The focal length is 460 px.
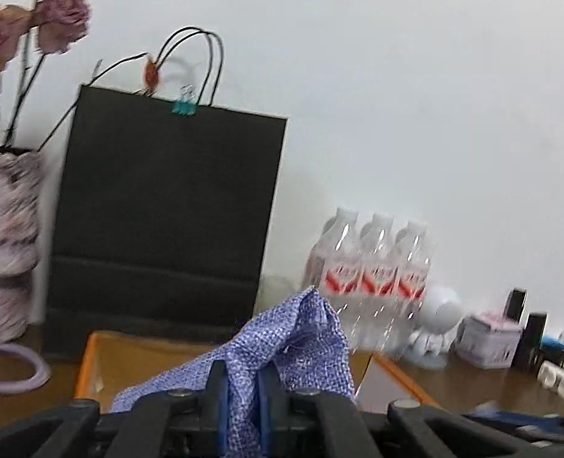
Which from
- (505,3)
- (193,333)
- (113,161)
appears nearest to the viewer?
(113,161)

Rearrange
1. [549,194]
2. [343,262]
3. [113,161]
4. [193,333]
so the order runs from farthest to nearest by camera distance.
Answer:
[549,194]
[343,262]
[193,333]
[113,161]

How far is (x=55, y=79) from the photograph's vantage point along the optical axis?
549 mm

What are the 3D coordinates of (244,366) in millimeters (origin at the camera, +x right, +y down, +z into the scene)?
(-10, 38, 123)

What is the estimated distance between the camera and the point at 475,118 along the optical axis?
0.746 metres

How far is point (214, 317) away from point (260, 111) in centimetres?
29.7

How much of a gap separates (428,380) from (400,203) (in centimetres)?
28.8

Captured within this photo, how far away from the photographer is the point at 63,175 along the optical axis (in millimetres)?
473

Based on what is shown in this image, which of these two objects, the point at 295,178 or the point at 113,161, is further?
the point at 295,178

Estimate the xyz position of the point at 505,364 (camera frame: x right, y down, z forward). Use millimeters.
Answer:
(435, 251, 776)

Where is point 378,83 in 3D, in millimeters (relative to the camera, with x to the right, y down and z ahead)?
(153, -230, 684)

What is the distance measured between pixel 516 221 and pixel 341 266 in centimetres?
41.2

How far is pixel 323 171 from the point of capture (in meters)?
0.685

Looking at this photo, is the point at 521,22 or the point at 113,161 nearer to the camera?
the point at 113,161

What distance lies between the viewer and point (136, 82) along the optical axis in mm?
560

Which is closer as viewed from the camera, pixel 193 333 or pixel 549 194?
pixel 193 333

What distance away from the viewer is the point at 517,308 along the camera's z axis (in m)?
0.834

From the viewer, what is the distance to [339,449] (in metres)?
0.076

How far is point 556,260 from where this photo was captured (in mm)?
866

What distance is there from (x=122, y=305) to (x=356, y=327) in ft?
1.202

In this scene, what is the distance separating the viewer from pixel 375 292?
2.235 ft

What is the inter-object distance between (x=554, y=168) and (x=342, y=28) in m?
0.527

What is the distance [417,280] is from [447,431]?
64.6cm
